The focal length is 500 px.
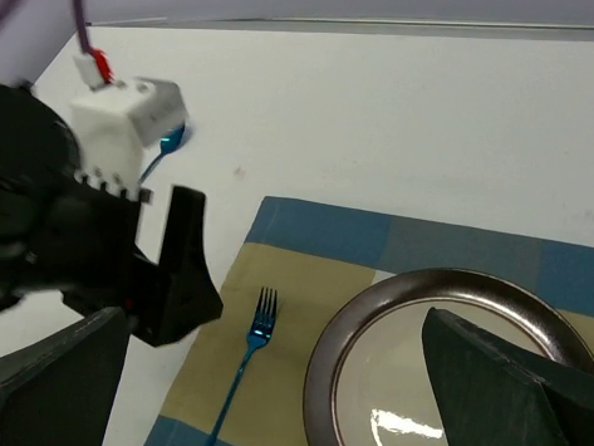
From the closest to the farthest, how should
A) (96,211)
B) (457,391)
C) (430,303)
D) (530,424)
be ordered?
(530,424)
(457,391)
(96,211)
(430,303)

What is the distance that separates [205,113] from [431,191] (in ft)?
1.079

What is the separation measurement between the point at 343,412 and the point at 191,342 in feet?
0.565

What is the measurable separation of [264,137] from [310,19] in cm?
24.5

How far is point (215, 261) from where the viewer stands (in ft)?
1.752

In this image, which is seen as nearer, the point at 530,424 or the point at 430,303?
the point at 530,424

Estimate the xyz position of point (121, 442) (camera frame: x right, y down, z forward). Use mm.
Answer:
(-165, 206, 445)

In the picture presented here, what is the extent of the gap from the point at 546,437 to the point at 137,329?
265mm

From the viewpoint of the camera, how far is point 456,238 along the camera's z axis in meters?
0.475

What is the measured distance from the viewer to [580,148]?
0.500 m

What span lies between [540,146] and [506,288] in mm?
182

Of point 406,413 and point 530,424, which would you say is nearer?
point 530,424

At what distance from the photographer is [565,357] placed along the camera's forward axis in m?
0.374

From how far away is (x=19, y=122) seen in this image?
0.662 ft

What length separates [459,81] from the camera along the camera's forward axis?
0.592 meters

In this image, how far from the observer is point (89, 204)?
0.254m

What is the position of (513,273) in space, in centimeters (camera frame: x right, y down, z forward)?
(18.9, 4.4, 44.1)

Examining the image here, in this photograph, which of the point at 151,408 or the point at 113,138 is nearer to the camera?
the point at 113,138

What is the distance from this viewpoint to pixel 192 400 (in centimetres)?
44.9

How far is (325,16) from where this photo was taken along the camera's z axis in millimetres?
741

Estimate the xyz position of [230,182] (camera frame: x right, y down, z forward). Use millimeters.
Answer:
(-80, -48, 594)

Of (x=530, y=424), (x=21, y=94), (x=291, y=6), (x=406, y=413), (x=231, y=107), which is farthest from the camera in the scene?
(x=291, y=6)

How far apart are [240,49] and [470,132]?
36.8 cm
